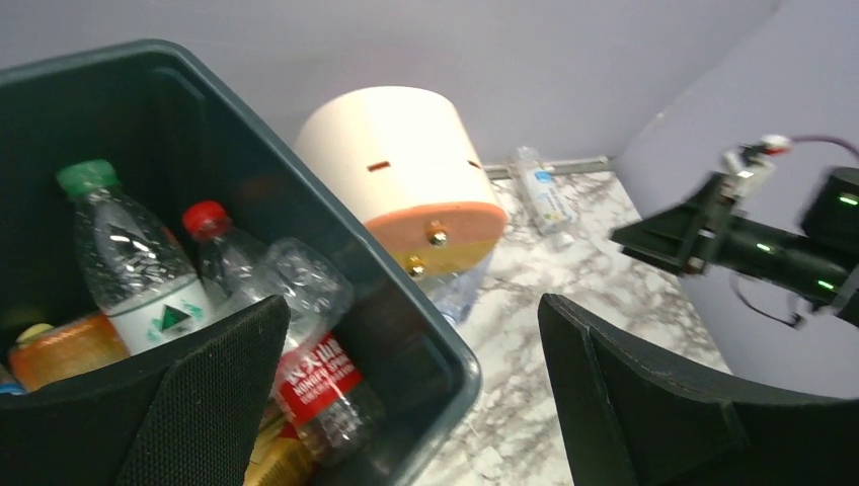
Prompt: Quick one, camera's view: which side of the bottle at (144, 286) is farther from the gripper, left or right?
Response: left

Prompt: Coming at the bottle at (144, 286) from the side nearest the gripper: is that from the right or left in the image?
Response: right

